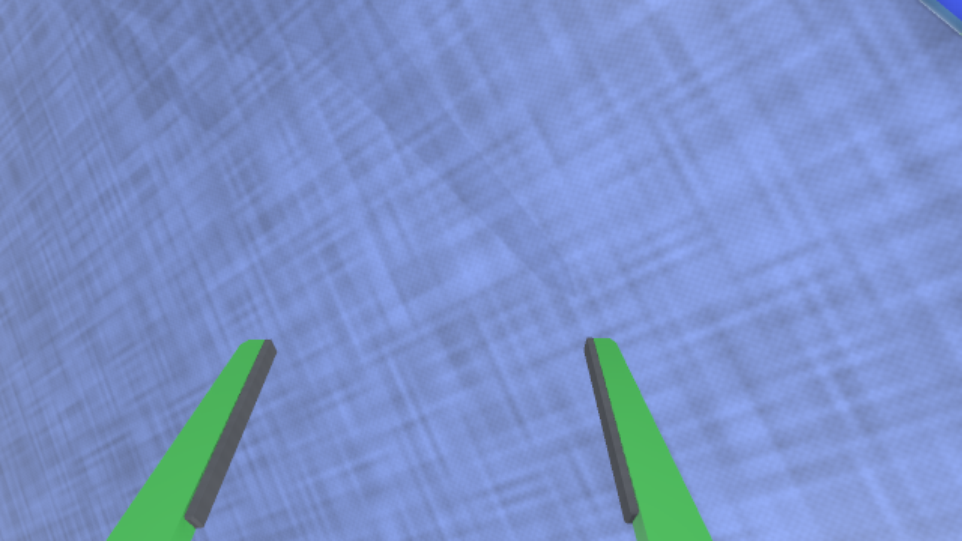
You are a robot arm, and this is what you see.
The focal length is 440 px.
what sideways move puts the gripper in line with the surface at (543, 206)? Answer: Probably 2.8 centimetres right.
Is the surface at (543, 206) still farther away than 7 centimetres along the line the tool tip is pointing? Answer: no
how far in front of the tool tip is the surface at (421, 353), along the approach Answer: I'd say 1.4 centimetres.
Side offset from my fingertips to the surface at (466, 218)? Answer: About 0.8 centimetres right.
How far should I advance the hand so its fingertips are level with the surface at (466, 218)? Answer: 3.4 centimetres more.
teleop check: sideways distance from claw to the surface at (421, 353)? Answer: 0.5 centimetres left, more or less.
